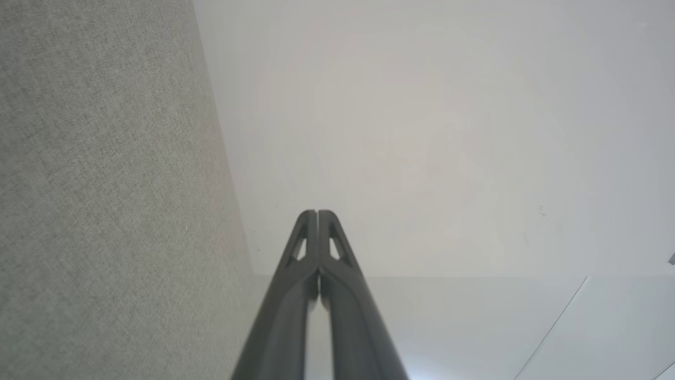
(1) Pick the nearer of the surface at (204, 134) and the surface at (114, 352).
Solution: The surface at (114, 352)
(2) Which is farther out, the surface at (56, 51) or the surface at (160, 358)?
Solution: The surface at (160, 358)
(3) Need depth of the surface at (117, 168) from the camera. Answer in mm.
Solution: 179 mm
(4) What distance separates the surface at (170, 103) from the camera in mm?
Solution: 243 mm
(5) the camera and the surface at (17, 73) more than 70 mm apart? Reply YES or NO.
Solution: YES
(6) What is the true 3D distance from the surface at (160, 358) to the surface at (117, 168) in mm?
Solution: 152 mm
